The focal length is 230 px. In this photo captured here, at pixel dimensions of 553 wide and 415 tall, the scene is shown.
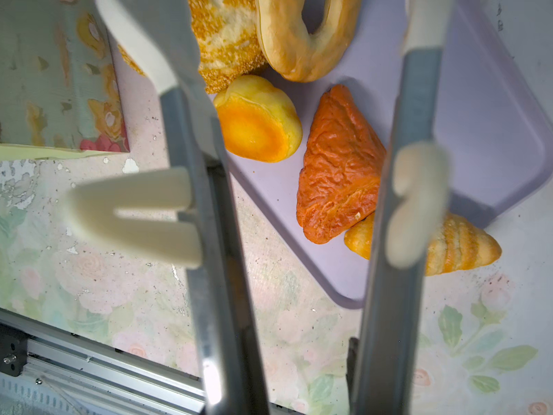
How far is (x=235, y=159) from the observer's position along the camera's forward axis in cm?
27.2

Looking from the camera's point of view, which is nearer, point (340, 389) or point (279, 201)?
point (279, 201)

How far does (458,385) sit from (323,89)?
37.3 cm

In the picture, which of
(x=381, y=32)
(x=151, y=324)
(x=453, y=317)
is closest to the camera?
(x=381, y=32)

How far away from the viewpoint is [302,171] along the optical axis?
231mm

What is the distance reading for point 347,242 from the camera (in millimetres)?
241

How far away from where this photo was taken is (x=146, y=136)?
0.291 metres

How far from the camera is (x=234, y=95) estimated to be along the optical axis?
20.0 cm

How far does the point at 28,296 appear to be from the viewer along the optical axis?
14.37 inches

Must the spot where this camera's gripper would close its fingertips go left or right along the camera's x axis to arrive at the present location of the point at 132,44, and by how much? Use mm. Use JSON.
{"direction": "left", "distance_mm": 45}

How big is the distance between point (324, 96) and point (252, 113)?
0.244ft

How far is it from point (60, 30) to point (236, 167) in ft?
0.578

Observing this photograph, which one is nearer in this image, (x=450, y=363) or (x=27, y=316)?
(x=450, y=363)

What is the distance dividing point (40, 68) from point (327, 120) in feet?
0.769

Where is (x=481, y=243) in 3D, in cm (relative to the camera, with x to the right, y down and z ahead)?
(19.0, 3.1, 19.7)

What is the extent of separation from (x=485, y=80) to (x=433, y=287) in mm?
208

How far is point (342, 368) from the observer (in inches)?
11.52

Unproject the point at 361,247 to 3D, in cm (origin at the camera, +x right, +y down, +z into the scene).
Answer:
(8.8, 3.8, 23.1)

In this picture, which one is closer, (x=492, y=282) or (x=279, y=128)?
(x=279, y=128)

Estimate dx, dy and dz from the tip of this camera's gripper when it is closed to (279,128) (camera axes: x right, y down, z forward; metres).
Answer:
(-0.004, -0.115, 0.105)

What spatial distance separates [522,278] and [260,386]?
328 mm

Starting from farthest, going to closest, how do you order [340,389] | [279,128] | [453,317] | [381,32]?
[340,389] > [453,317] > [381,32] > [279,128]

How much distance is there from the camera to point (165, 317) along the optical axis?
0.329m

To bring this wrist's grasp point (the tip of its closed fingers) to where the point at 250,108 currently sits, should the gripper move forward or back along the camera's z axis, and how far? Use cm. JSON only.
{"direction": "forward", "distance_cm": 10.8}

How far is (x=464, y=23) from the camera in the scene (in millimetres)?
209

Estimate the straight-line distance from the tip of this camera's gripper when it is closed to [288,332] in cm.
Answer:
22.9

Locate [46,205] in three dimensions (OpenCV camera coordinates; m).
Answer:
(-0.294, -0.002, 0.332)
